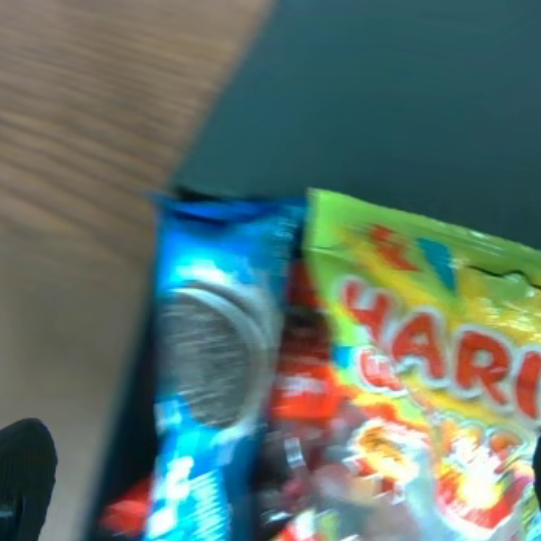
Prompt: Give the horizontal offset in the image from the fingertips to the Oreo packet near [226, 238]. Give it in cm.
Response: 2.0 cm to the left

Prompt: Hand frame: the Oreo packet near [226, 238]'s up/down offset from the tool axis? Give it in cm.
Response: 1.6 cm up

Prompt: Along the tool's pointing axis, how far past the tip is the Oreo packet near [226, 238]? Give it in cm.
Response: about 7.8 cm

